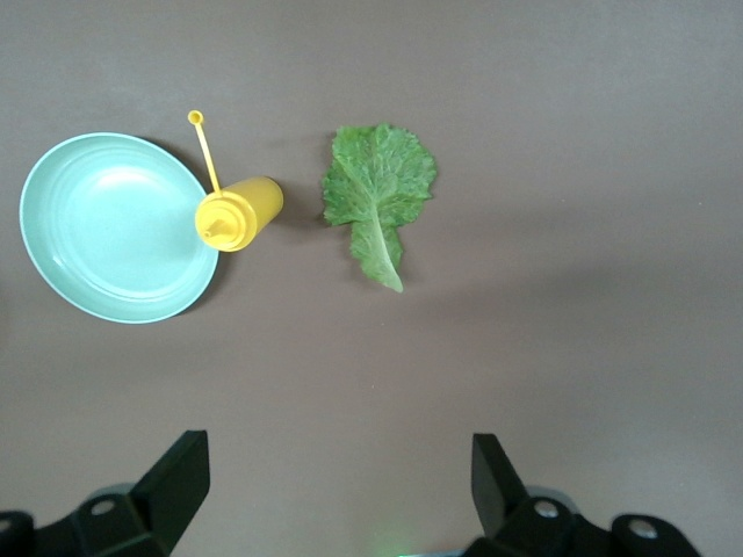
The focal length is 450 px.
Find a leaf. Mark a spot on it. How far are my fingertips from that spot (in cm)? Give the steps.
Where the fingertips would meet: pixel (344, 443), depth: about 16.4 cm
Leaf: pixel (380, 174), depth: about 46.0 cm
Forward = object depth - fingertip depth = 46.0 - 16.4 = 29.6 cm
Right of the fingertips: about 1.7 cm
Down from the fingertips: about -16.8 cm
Straight-line distance = sqrt(forward^2 + right^2 + down^2) = sqrt(29.6^2 + 1.7^2 + (-16.8)^2) = 34.1 cm
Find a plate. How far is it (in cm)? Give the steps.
Pixel: (109, 202)
Opposite edges: (96, 133), (136, 323)
Size in the image = sqrt((136 - 96)^2 + (323 - 133)^2) = 194 px
Actual size: about 19.7 cm
Depth = focal length * actual size / size in the image = 450 * 19.7 / 194 = 45.7 cm
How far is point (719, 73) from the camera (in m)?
0.458
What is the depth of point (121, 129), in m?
0.453
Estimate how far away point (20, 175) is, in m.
0.463
